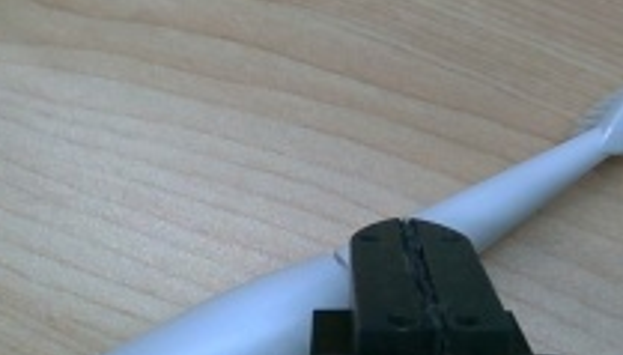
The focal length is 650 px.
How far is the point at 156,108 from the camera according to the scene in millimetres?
149

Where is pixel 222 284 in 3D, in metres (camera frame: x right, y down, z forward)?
(-0.018, 0.022, 0.130)

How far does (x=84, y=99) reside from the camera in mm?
151

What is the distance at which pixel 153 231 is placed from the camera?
0.136 m

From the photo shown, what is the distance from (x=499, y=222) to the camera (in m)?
0.108

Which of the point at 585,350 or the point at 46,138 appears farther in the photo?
the point at 46,138

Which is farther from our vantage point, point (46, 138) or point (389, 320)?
point (46, 138)

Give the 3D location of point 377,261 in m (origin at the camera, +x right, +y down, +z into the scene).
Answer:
(0.009, 0.012, 0.091)

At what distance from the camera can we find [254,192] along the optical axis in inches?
5.42

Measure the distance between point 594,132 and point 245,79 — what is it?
2.97 inches

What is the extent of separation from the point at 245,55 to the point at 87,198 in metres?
0.047

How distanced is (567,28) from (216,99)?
0.082m

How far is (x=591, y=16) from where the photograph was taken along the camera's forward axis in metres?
0.149

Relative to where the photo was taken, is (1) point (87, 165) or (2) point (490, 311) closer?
(2) point (490, 311)

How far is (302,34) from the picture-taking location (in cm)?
15.4

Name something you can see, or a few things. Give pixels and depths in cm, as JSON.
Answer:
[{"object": "toothbrush", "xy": [552, 180], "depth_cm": 12.1}]

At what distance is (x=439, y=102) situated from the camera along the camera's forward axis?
0.143 m

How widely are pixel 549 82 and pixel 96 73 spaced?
0.103 meters
